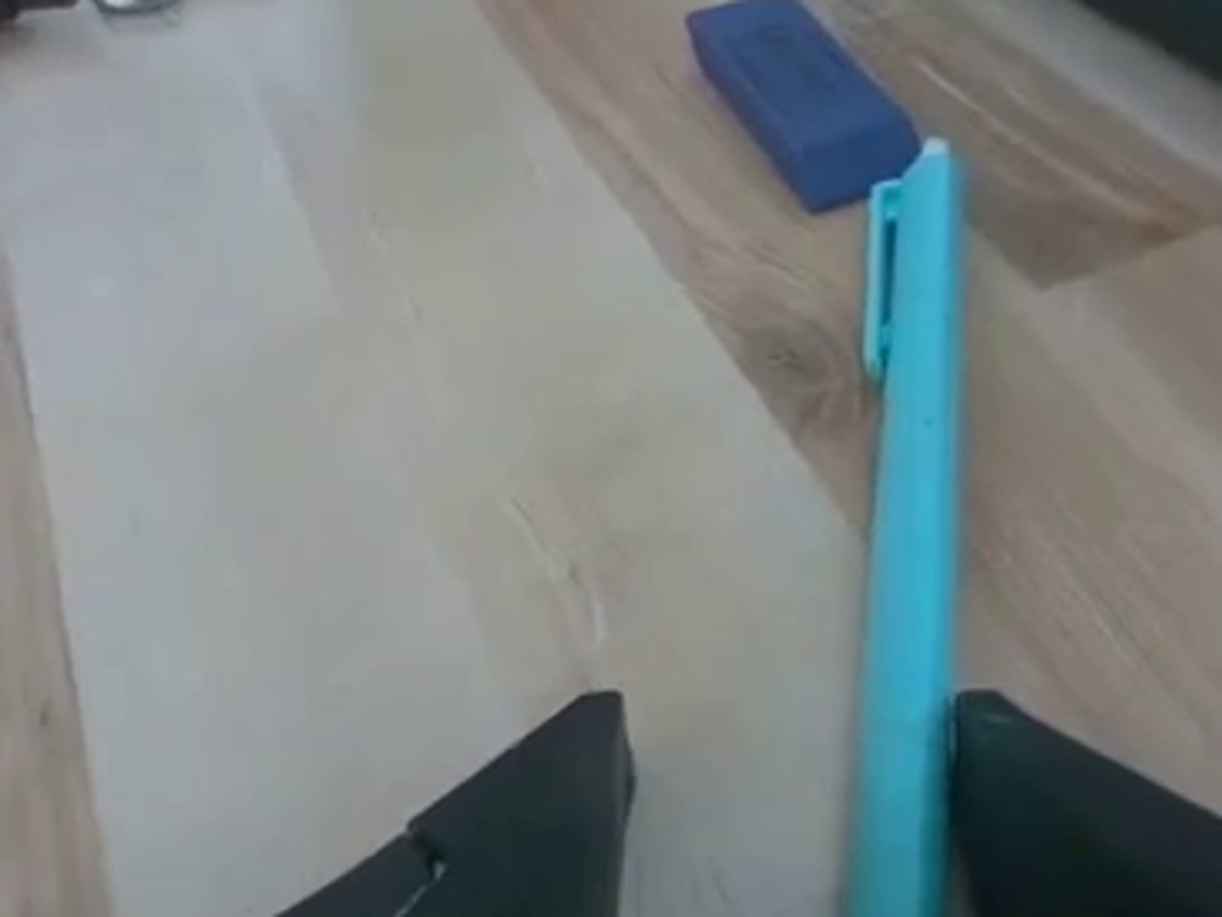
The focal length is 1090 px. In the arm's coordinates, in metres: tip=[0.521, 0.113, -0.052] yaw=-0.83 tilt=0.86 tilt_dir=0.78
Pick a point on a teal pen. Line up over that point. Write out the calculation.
Teal pen: pixel (901, 582)
Spot straight below the gripper: (789, 737)
Error right in the picture ≈ 0.006 m
Error up in the picture ≈ -0.004 m
Picture right, in the arm's axes = (cos(yaw), sin(yaw)) = (cos(-0.83), sin(-0.83)) = (0.675, -0.738)
Picture up, in the arm's axes = (-sin(yaw), cos(yaw)) = (0.738, 0.675)
Move = error right × picture right + error up × picture up = 0.006 × (0.675, -0.738) + (-0.004) × (0.738, 0.675) = (0.001, -0.007) m
Goal = tip + move = (0.521, 0.113) + (0.001, -0.007) = (0.522, 0.106) m
Length of the move = √(0.001² + (-0.007)²) = 0.007 m
Lined up already (within 0.02 m)? 0.007 < 0.02, so yes
